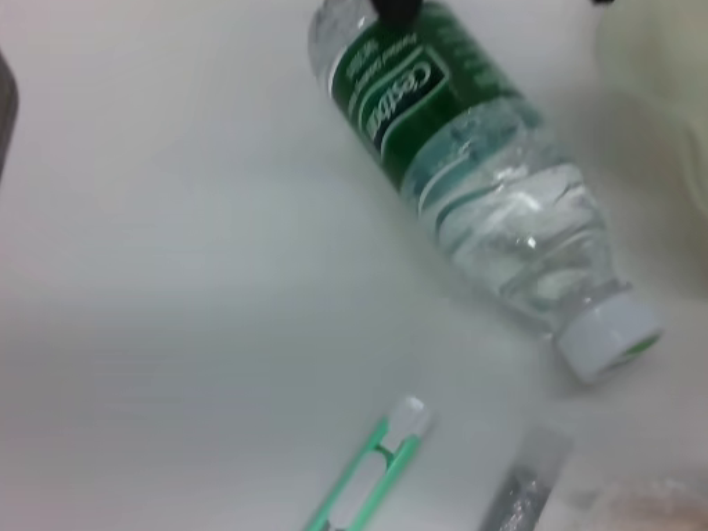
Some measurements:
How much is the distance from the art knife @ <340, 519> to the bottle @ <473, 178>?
123 millimeters.
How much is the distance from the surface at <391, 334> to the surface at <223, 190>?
95 millimeters.
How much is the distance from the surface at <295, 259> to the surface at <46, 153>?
121 millimeters.
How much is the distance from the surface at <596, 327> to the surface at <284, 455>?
116 millimeters.
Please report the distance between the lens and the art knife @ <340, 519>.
277 millimeters.
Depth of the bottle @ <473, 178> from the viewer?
286 millimeters.
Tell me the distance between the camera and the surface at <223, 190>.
351 millimeters.
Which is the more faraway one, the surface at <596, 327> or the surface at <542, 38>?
The surface at <542, 38>.
